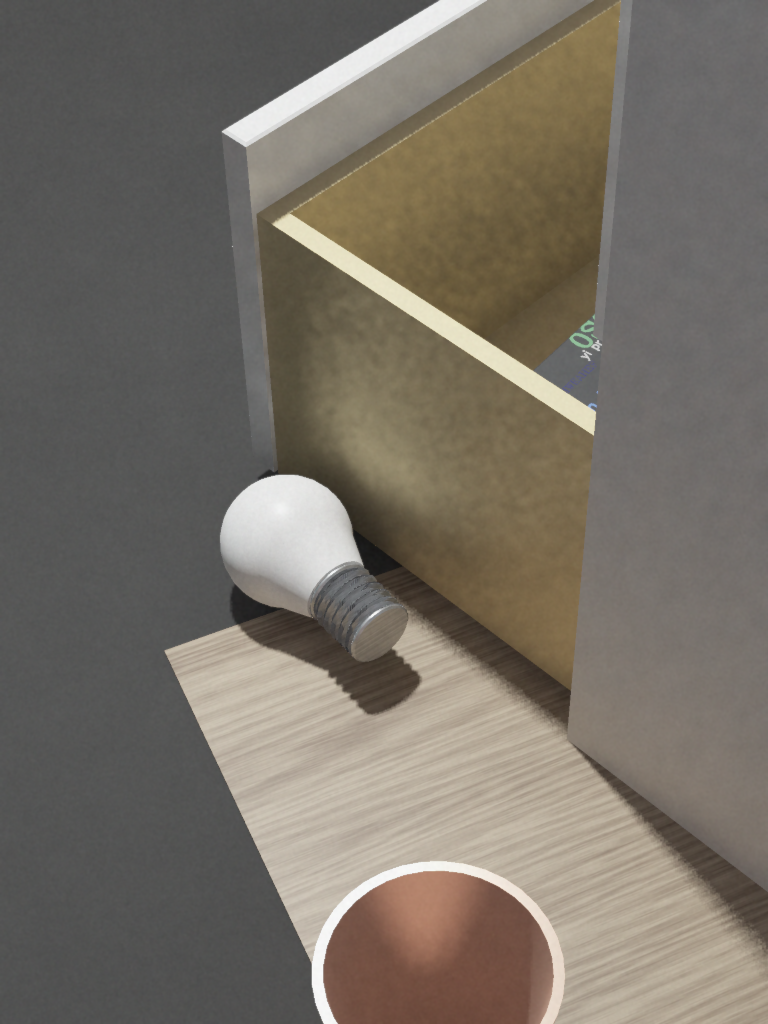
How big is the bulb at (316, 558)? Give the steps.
Real size ≈ 7.6 cm
Opposite edges: (229, 507), (407, 612)
Apparent size = √((407 − 229)² + (612 − 507)²) = 207 px
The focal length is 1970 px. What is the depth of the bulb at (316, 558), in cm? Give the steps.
Depth = focal length × real size / apparent size = 1970 × 7.6 / 207 = 72.3 cm
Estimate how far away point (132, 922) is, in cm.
64.2
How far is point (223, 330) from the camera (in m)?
0.83
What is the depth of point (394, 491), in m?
0.70
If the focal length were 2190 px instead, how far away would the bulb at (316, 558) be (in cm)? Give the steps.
Depth = focal length × real size / apparent size = 2190 × 7.6 / 207 = 80.4 cm
